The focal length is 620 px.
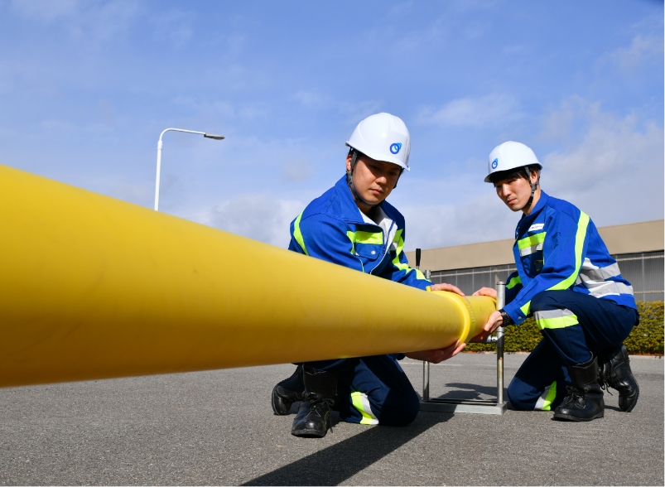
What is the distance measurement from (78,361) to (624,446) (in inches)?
103

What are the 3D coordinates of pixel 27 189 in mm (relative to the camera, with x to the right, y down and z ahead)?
(-391, -70, 792)

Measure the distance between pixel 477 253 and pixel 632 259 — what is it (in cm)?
644

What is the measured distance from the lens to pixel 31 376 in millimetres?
863

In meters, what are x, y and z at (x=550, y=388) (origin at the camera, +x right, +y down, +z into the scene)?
(1.44, 0.96, 4.08)

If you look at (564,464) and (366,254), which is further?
(366,254)

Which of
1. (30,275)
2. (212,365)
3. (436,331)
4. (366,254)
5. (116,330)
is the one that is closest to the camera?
(30,275)

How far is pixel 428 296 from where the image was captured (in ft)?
7.04

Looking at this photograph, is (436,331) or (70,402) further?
(70,402)

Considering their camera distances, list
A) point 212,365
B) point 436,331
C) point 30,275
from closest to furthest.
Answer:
1. point 30,275
2. point 212,365
3. point 436,331

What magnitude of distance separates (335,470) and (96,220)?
1.64 meters

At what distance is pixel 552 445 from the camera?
9.12 ft

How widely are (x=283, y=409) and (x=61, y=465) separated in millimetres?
1512

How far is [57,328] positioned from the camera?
801 mm

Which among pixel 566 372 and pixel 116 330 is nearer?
pixel 116 330

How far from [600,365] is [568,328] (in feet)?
2.66

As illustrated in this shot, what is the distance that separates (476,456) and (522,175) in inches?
94.5

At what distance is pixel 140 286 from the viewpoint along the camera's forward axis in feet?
2.87

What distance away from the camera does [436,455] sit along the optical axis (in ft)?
8.31

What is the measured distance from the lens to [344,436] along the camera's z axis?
2.94m

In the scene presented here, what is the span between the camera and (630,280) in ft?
64.8

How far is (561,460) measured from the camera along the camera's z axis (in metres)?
2.47

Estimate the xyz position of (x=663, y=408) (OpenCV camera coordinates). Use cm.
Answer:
(222, 111, 415)
